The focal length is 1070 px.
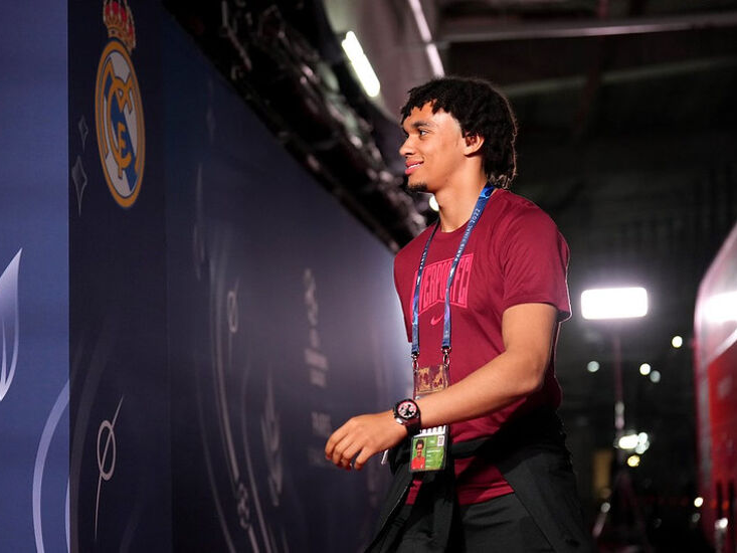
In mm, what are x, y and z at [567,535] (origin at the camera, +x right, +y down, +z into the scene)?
(404, 525, 2174)

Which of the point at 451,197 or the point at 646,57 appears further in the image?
the point at 646,57

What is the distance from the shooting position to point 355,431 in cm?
204

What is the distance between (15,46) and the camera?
10.9 ft

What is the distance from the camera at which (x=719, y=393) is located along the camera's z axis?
356 inches

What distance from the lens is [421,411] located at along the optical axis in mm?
2107

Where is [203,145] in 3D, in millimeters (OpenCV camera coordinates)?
(-751, -597, 4853)

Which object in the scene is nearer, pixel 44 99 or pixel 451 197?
pixel 451 197

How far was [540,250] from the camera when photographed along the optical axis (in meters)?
2.24

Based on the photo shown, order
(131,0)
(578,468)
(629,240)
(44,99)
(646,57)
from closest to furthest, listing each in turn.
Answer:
(44,99), (131,0), (646,57), (629,240), (578,468)

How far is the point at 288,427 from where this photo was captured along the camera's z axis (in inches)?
233

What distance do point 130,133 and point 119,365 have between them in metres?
0.88

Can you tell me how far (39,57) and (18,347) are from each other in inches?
35.5

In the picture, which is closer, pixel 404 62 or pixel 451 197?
pixel 451 197

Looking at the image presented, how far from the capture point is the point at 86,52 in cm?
344

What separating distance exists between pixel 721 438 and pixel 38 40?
282 inches

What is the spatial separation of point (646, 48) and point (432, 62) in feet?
13.2

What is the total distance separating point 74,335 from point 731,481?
6.28 metres

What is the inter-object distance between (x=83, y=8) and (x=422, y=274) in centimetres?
164

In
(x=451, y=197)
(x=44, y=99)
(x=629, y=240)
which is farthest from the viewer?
(x=629, y=240)

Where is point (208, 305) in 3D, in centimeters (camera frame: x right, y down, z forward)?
(-71, 13, 474)

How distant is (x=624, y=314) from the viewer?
57.7ft

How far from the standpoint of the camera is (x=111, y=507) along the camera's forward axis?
3.42 m
